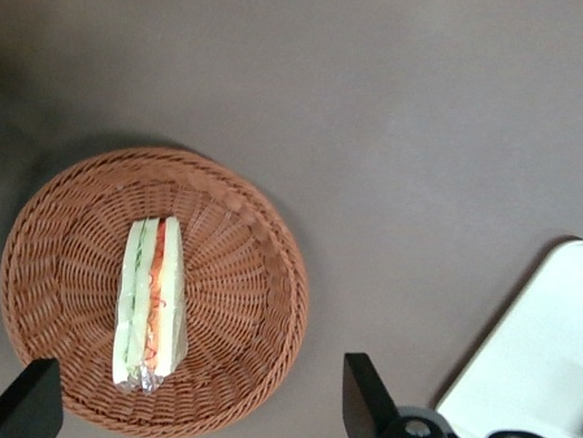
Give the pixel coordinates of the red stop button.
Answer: This photo doesn't show any red stop button.
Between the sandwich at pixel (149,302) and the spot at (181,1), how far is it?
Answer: roughly 28.0 cm
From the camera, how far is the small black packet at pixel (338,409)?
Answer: This image doesn't seem to have a small black packet in it.
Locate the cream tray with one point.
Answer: (553,347)
